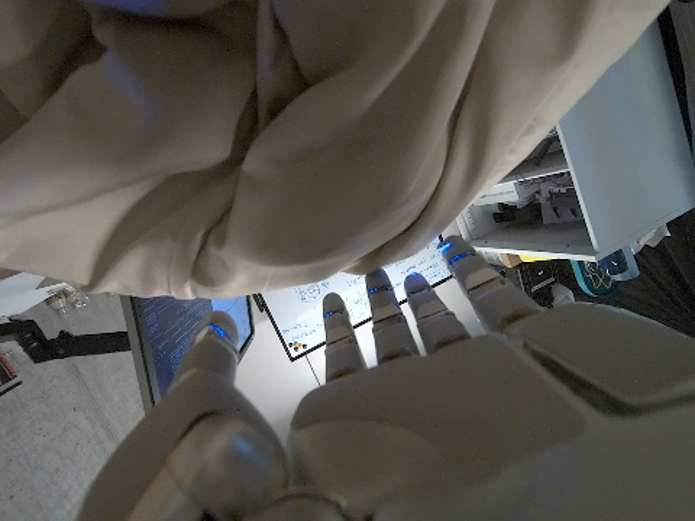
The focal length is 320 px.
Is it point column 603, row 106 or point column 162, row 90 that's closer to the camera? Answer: Point column 162, row 90 is nearer.
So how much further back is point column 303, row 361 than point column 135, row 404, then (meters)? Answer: Point column 303, row 361 is 0.71 metres farther back.
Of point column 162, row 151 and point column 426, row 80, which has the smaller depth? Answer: point column 426, row 80
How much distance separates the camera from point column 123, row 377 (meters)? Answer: The camera is 1.62 metres from point column 123, row 377.
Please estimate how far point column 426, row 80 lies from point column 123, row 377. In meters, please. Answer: About 2.08 metres, straight-line.
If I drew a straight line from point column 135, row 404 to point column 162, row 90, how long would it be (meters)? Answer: My estimate is 2.05 metres.
